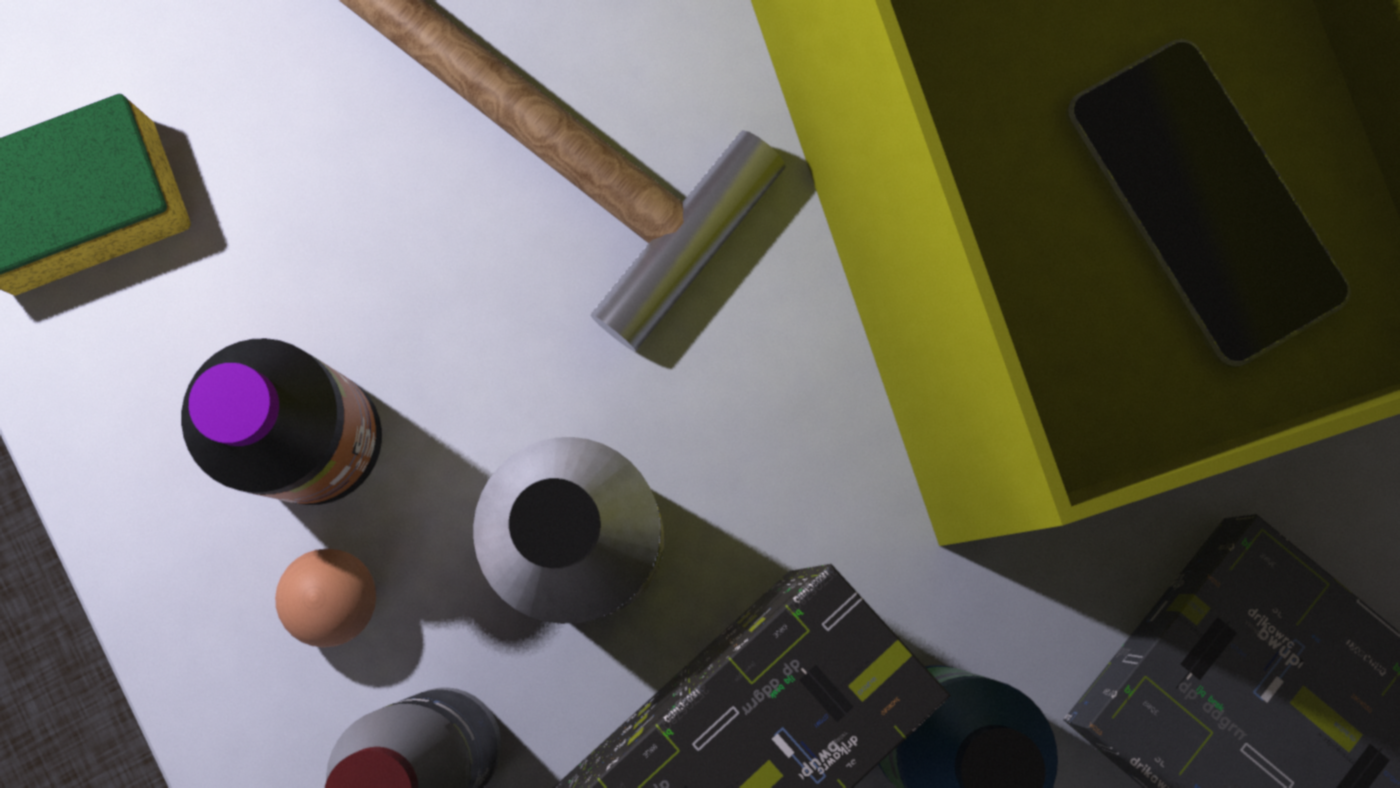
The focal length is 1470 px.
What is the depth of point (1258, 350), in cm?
67.1
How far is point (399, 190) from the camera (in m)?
0.688
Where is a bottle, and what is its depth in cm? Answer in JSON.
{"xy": [568, 531], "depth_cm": 48.7}
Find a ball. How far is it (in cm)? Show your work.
Pixel: (325, 597)
Opposite edges: (290, 633), (361, 562)
Span in the image = √((361 − 290)² + (633 − 562)²) = 100 px
True span ≈ 4.1 cm
Depth = focal length × true span ÷ span in the image = 1470 × 4.1 ÷ 100 = 60.3 cm
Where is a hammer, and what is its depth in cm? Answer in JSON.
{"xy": [593, 166], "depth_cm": 66.4}
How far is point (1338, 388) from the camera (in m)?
0.677
